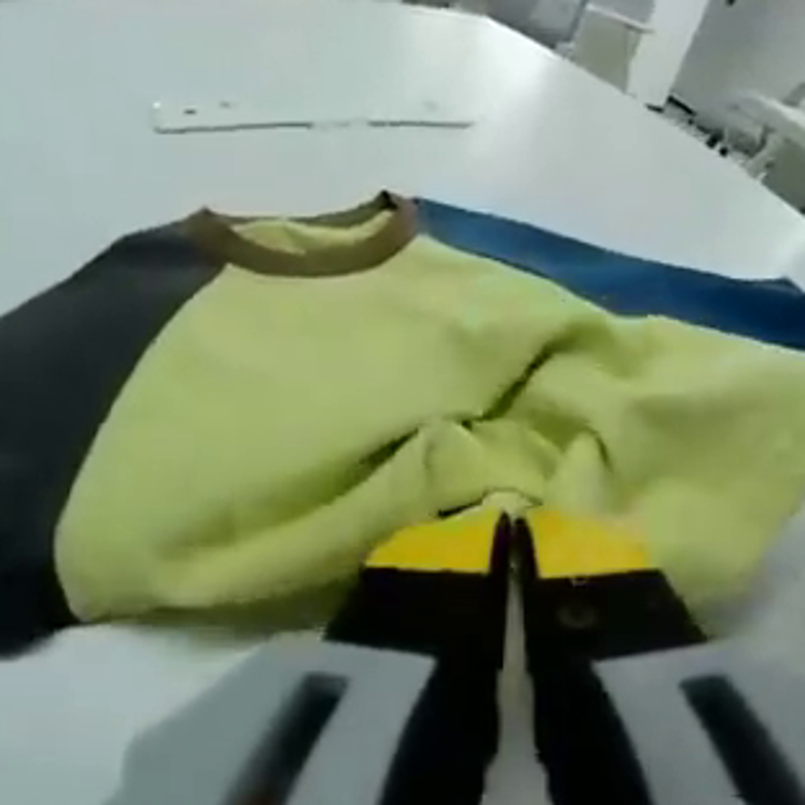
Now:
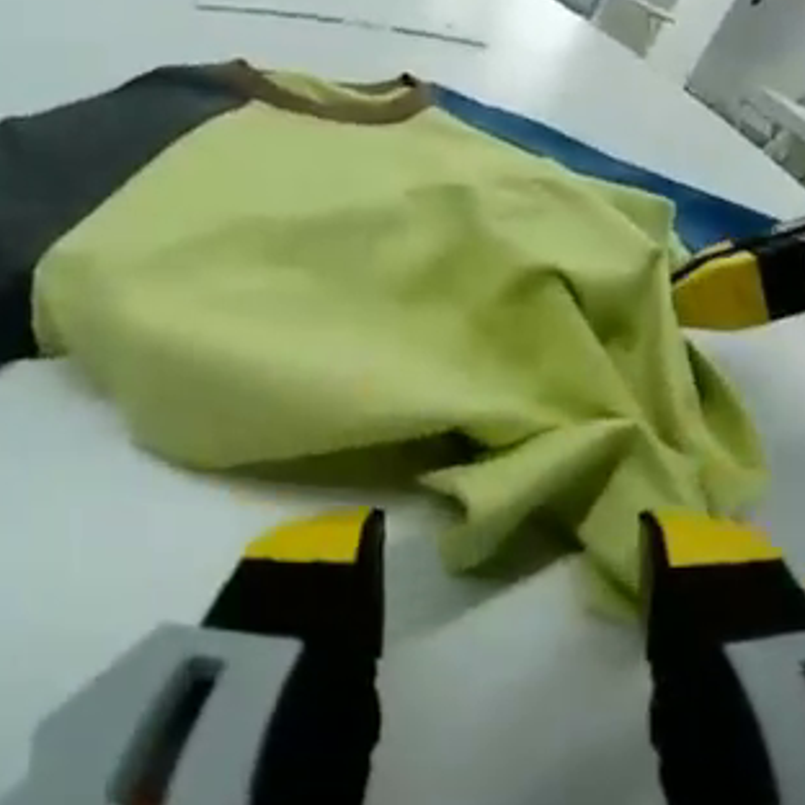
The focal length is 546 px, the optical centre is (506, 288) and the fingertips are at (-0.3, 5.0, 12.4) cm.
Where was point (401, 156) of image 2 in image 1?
[392, 311]
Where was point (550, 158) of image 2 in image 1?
[552, 278]
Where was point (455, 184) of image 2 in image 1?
[454, 341]
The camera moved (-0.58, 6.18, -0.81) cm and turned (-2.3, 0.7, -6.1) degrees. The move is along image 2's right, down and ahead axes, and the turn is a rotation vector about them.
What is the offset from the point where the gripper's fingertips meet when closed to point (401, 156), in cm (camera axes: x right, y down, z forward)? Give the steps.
Match in image 1: (392, 311)
Lens distortion: small
Without the rotation = (392, 311) rotated by (2.3, -0.7, 6.1) degrees = (384, 277)
Shift in y = 277 - 156 = 121 px
Pixels from centre = 277 - 288 = -11 px
Depth = (focal length · move down - pixels from centre · move ahead) / shift = (546 · 6.18 - (-11) · (-0.81)) / 121 = (3374.28 - 8.91) / 121 = 3365.37 / 121 = 27.8 cm
Right of the camera ≈ -5.5 cm
Down from the camera ≈ -7.0 cm
From the fingertips = (right, down, depth) - fingertips = (-5.5, -7.0, 27.8) - (-0.3, 5.0, 12.4) = (-5.2, -12.0, 15.4) cm
Would the fingertips close on that exact spot? no
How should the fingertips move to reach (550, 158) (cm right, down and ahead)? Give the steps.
Match in image 1: (552, 278)
Lens distortion: small
Without the rotation = (552, 278) rotated by (2.3, -0.7, 6.1) degrees = (547, 261)
Shift in y = 261 - 158 = 103 px
Pixels from centre = 261 - 288 = -27 px
Depth = (focal length · move down - pixels from centre · move ahead) / shift = (546 · 6.18 - (-27) · (-0.81)) / 103 = (3374.28 - 21.87) / 103 = 3352.41 / 103 = 32.5 cm
Right of the camera ≈ 2.7 cm
Down from the camera ≈ -7.9 cm
From the fingertips = (right, down, depth) - fingertips = (2.7, -7.9, 32.5) - (-0.3, 5.0, 12.4) = (3.0, -12.9, 20.1) cm
Would the fingertips close on that exact spot? no
